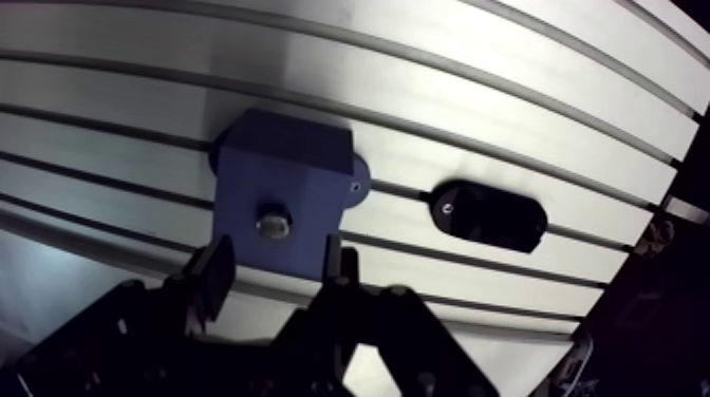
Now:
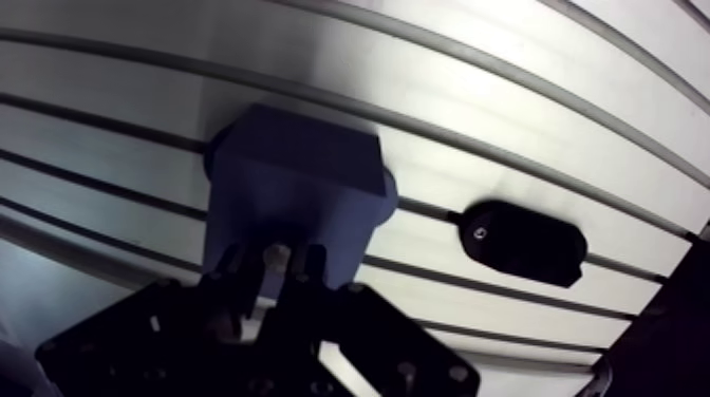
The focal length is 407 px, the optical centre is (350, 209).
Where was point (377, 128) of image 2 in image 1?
[351, 123]
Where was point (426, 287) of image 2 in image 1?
[405, 260]
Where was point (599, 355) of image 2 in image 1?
[577, 323]
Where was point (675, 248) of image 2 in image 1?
[637, 218]
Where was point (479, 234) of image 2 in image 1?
[446, 210]
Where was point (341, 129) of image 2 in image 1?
[322, 126]
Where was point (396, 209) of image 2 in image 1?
[370, 190]
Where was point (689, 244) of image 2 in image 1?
[651, 214]
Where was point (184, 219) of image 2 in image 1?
[193, 209]
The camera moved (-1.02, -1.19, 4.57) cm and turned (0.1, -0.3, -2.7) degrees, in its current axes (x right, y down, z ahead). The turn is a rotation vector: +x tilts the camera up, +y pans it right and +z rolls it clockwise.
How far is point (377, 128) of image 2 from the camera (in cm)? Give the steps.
In image 1: (351, 123)
Lens distortion: small
With the camera's turn undone = (351, 123) rotated by (-0.1, 0.3, 2.7) degrees = (357, 124)
Shift in x = 357 − 377 = -20 px
Pixels from centre = 357 − 350 = 7 px
Depth = (focal length × move right − pixels from centre × move ahead) / shift = (407 × (-1.02) − 7 × 4.57) / (-20) = (-415.14 − 31.99) / (-20) = -447.13 / (-20) = 22.4 cm
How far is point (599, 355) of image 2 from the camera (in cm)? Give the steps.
In image 1: (577, 323)
Lens distortion: too large to triangulate
Depth by eye ≈ 34.3 cm
